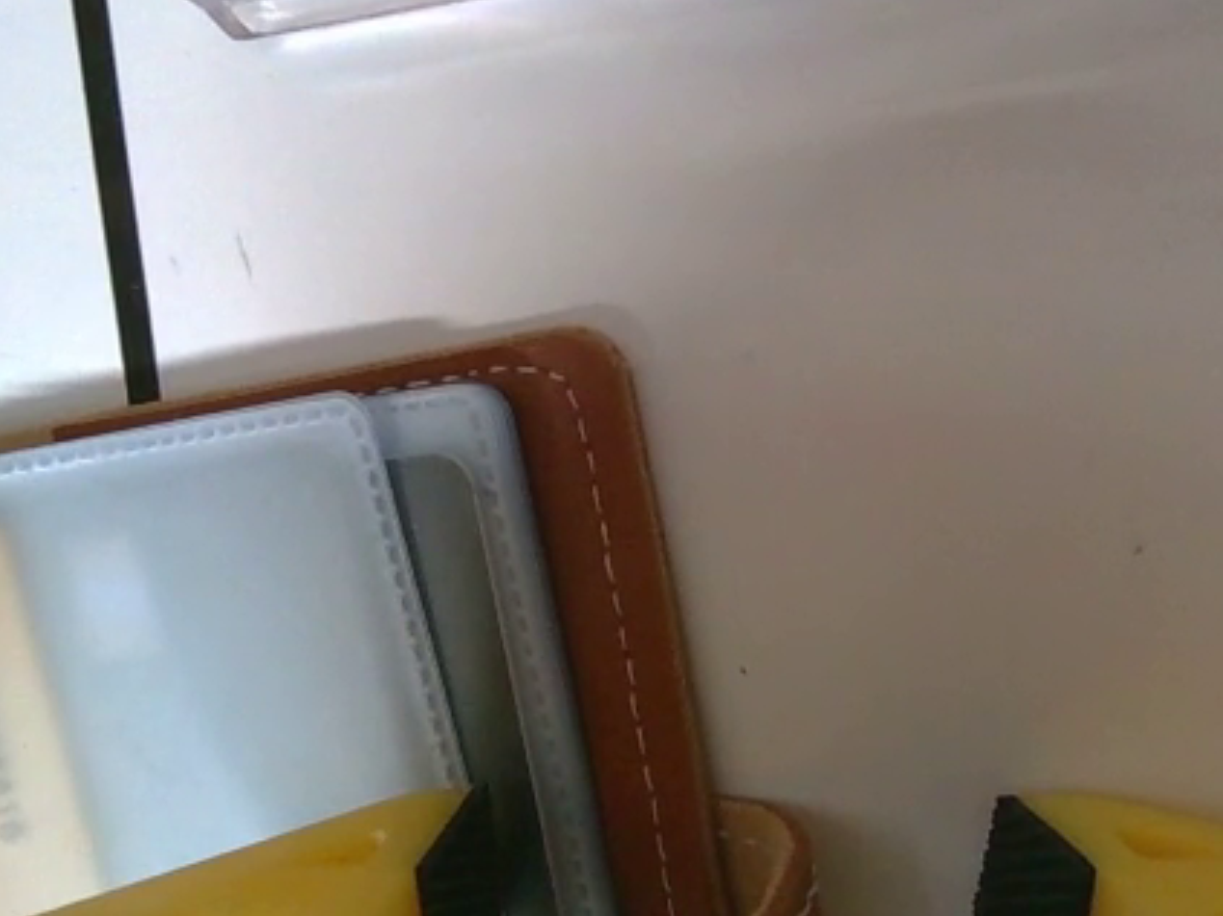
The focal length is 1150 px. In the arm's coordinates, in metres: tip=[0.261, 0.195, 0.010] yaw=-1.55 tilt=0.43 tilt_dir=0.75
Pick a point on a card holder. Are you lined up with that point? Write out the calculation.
Card holder: pixel (625, 588)
Spot straight below the gripper: (753, 846)
Gap right in the image ≈ -0.010 m
Gap up in the image ≈ 0.021 m
Image right, in the arm's axes = (cos(yaw), sin(yaw)) = (cos(-1.55), sin(-1.55)) = (0.021, -1.000)
Image up, in the arm's axes = (-sin(yaw), cos(yaw)) = (1.000, 0.021)
Move = gap right * image right + gap up * image up = -0.010 * (0.021, -1.000) + 0.021 * (1.000, 0.021) = (0.021, 0.010) m
New position = tip + move = (0.261, 0.195) + (0.021, 0.010) = (0.282, 0.205) m
Distance to move = sqrt(0.021^2 + 0.010^2) = 0.023 m
Lined up (within 0.02 m)? 0.023 >= 0.02, so no
